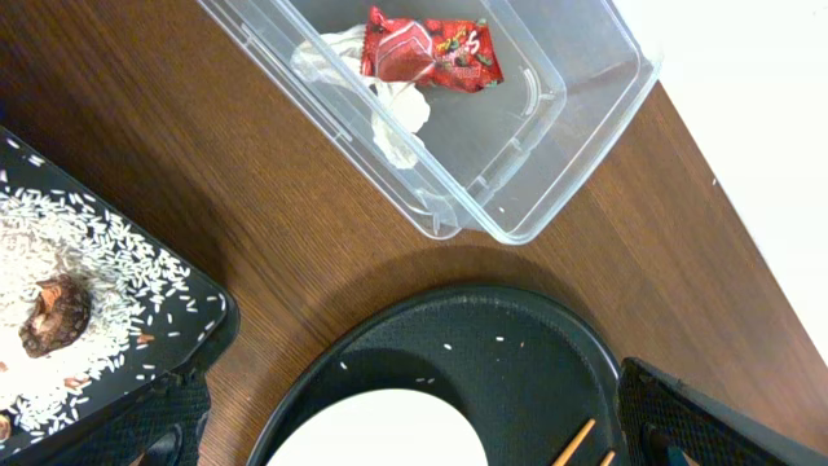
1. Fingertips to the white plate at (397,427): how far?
10.1 in.
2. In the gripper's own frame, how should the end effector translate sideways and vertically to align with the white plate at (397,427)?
Left by 0.5 in and down by 8.1 in.
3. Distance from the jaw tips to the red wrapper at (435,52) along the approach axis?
10.4 in.
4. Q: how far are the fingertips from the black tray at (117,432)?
2.2 in.
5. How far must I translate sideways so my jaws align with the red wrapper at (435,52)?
Right by 0.6 in.
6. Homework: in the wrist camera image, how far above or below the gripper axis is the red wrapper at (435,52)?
Up by 2.2 in.
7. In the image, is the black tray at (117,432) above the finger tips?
No.
